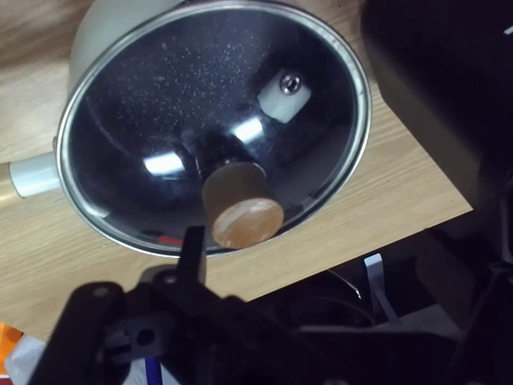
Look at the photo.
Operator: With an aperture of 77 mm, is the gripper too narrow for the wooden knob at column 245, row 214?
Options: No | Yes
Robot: No
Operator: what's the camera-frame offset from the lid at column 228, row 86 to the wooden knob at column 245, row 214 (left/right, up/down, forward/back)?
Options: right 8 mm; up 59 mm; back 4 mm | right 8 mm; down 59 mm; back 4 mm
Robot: right 8 mm; down 59 mm; back 4 mm
